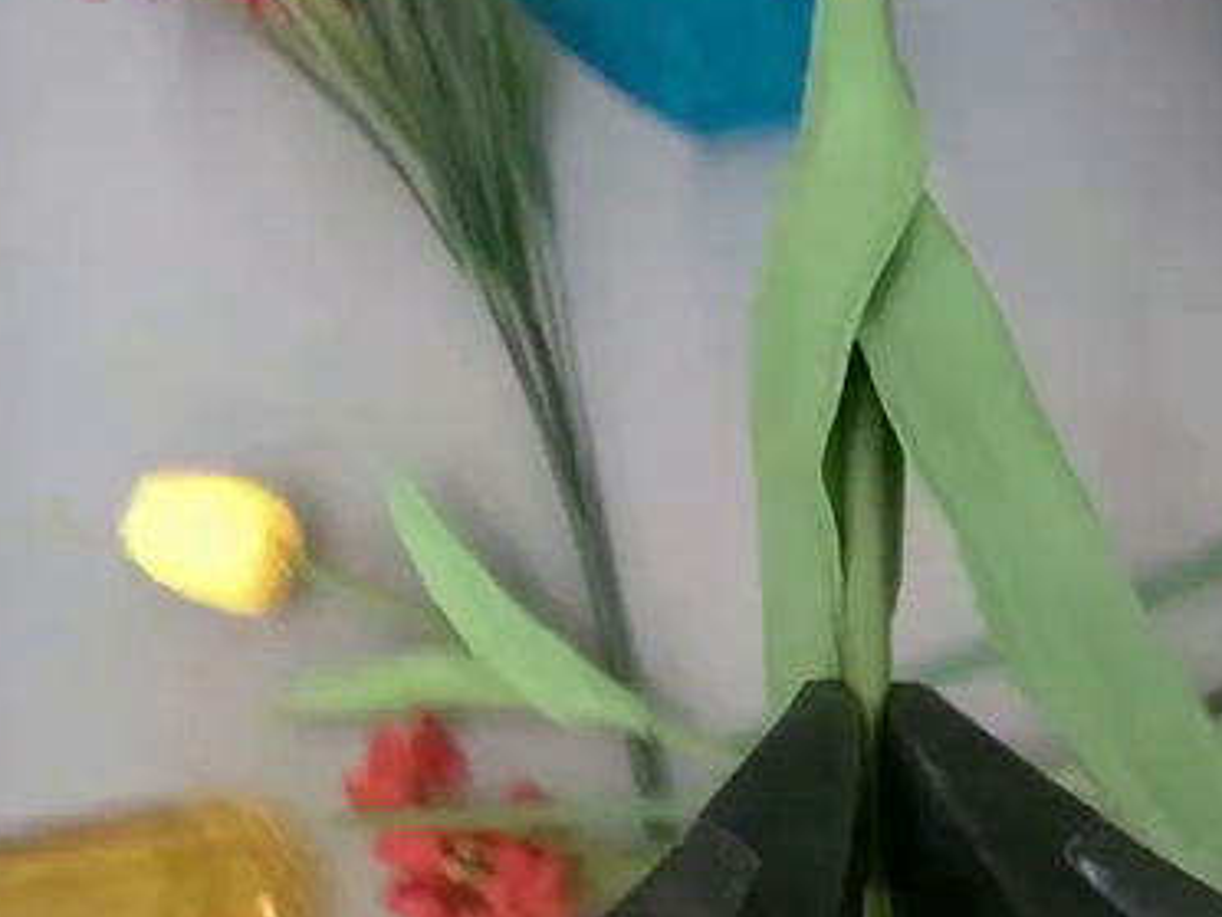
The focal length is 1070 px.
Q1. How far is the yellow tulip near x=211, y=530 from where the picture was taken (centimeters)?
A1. It's 29.1 centimeters away.

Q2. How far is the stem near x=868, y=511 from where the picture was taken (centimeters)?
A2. It's 10.8 centimeters away.

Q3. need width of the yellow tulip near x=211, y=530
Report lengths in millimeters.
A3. Close to 35 millimeters.

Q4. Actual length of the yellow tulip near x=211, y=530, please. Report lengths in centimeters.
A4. Looks like 5.0 centimeters.

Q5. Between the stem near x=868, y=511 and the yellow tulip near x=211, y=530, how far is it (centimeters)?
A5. It's about 24.5 centimeters.

